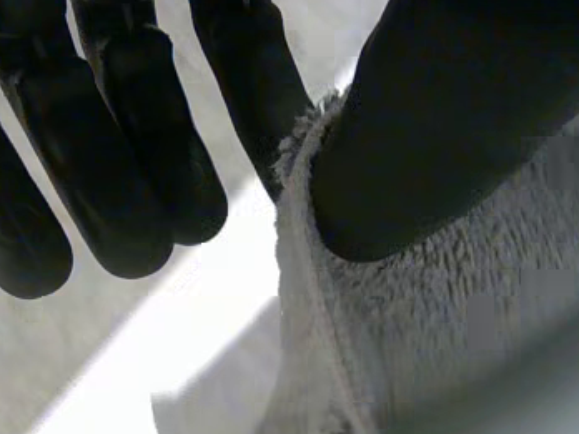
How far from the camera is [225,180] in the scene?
0.730 metres

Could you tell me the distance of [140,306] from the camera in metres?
0.676

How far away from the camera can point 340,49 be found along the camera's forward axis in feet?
2.635

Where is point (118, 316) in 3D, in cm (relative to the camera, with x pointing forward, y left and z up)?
(66.6, 17.9, -10.5)

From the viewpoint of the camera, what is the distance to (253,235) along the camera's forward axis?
0.599m

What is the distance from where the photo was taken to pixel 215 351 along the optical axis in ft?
1.549

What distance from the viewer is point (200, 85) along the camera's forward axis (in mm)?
714

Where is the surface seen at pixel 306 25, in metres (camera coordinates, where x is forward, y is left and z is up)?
(0.781, -0.017, 0.219)

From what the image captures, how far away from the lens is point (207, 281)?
0.592m

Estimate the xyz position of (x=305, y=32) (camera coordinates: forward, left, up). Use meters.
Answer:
(0.780, -0.015, 0.211)

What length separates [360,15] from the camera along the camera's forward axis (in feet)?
2.683

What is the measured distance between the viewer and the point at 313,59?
2.576ft
